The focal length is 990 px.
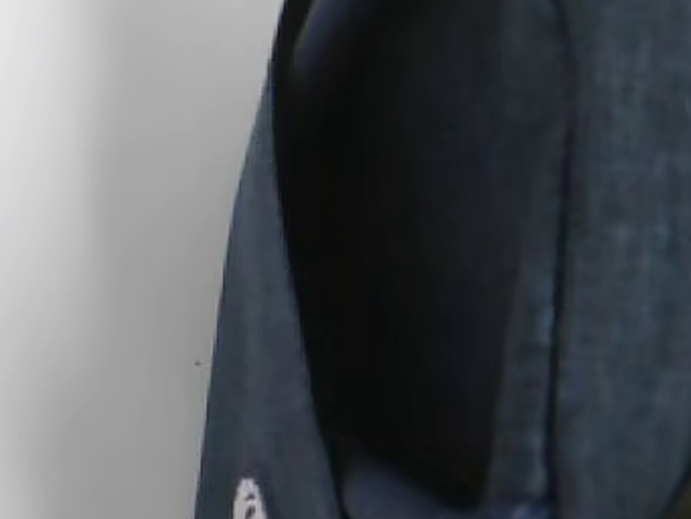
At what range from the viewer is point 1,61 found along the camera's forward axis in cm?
31.3

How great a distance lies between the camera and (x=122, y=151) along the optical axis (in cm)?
31.4

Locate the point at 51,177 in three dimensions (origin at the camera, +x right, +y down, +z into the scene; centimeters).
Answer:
(-8.7, -2.5, 30.7)

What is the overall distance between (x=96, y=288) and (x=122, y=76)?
0.069 m

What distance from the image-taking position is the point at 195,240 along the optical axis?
31.3 centimetres

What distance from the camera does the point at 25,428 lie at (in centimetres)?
28.6

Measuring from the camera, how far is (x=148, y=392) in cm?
29.7

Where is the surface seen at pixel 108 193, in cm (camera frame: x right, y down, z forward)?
(-7.1, -2.0, 31.0)

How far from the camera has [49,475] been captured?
0.934 feet

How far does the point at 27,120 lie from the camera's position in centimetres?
31.0

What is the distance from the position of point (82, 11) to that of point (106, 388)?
0.120 m

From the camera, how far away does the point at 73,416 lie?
29.0cm

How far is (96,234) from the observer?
1.003ft

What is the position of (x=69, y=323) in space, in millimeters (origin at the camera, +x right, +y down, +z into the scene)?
(-79, 18, 297)
